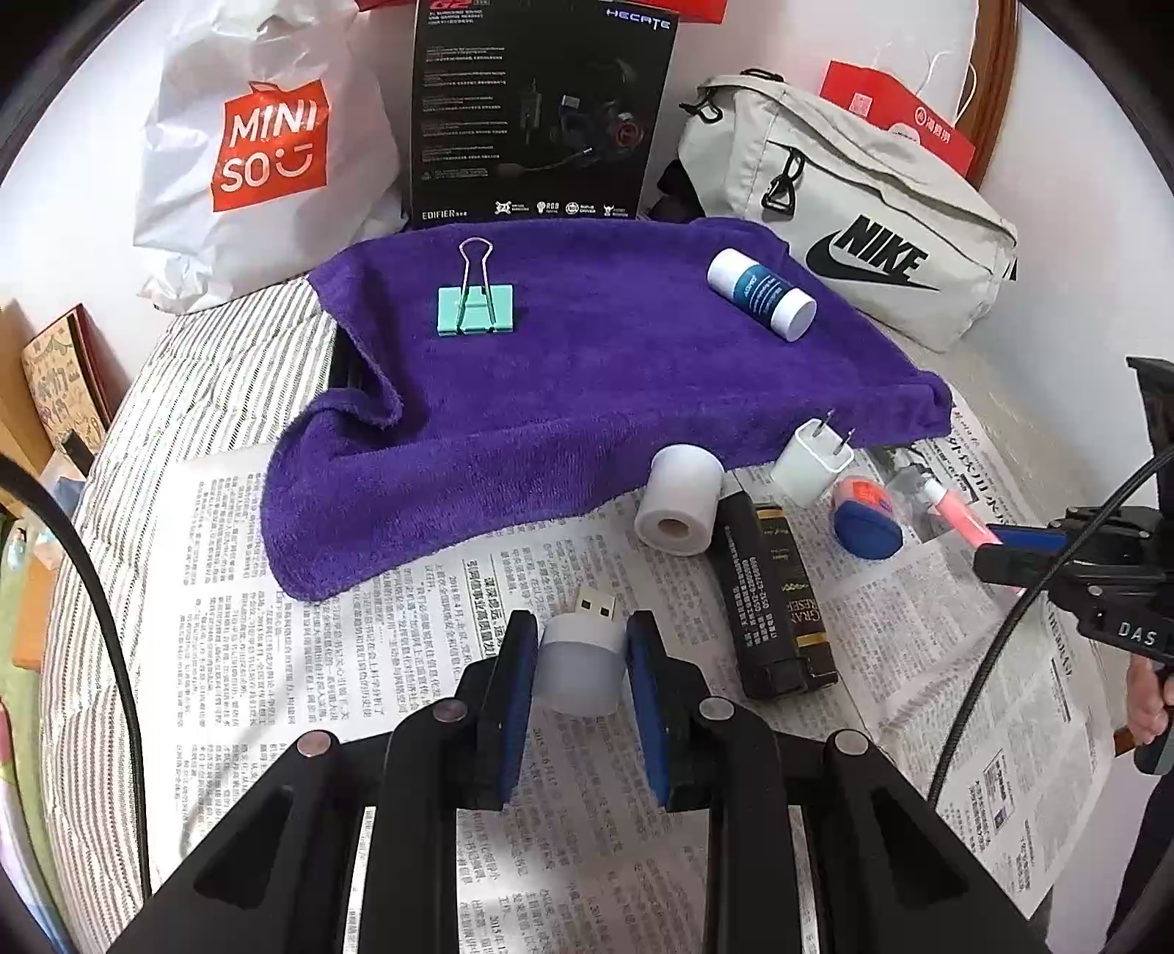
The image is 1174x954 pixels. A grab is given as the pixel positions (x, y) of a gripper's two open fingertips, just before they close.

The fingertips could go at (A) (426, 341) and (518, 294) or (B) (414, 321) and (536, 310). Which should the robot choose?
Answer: B

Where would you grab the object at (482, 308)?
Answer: [[420, 318], [531, 312]]

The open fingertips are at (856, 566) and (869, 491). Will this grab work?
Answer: Yes

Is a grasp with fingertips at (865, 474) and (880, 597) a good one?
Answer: Yes

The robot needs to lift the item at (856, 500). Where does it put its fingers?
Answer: [[859, 590], [862, 472]]

